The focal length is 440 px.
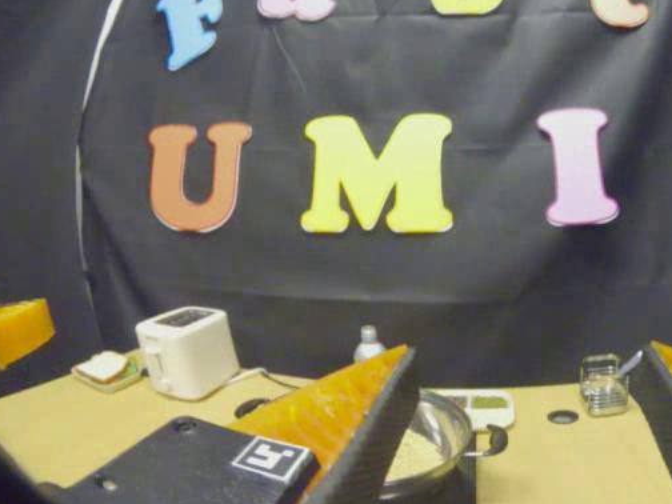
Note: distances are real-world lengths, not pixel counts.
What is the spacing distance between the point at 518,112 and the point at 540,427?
75.0cm

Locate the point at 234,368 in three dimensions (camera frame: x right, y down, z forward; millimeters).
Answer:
(-258, 300, 949)

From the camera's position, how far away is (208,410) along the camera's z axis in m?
0.748

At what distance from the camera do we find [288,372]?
103.0 cm

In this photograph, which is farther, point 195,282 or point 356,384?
point 195,282

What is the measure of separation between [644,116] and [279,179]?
0.888 metres

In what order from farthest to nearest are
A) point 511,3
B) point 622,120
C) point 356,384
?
1. point 511,3
2. point 622,120
3. point 356,384

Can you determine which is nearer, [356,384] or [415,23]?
[356,384]

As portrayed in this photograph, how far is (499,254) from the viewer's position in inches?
34.66

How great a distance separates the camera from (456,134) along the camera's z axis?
0.909 metres

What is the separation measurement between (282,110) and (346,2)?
37.6cm

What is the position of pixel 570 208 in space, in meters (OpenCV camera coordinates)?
(0.497, -0.100, 0.813)

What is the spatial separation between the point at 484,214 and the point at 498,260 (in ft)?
0.396

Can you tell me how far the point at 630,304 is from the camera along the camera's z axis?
780 millimetres

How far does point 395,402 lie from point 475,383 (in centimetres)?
88.3

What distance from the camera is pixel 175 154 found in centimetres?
109.3

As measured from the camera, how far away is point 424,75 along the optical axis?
0.930m

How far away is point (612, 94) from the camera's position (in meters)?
0.756

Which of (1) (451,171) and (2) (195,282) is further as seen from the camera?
(2) (195,282)

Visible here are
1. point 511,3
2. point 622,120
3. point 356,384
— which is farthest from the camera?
point 511,3

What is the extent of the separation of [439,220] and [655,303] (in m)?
0.542

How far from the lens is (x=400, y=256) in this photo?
37.68 inches

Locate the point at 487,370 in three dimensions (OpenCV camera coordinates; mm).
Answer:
(319, 313, 907)
